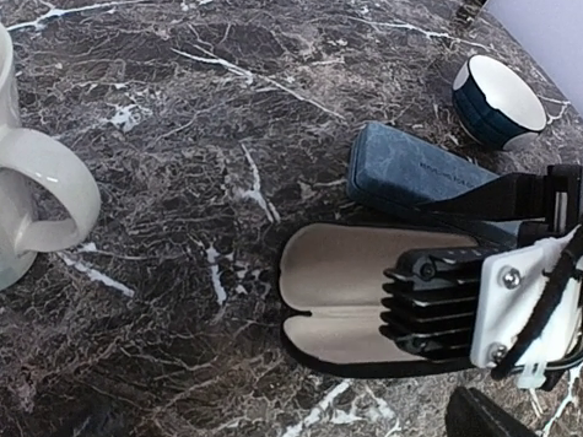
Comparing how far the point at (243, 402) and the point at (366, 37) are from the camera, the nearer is the point at (243, 402).
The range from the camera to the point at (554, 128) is 53 centimeters.
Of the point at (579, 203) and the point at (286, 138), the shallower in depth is the point at (579, 203).
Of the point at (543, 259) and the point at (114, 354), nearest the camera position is the point at (543, 259).
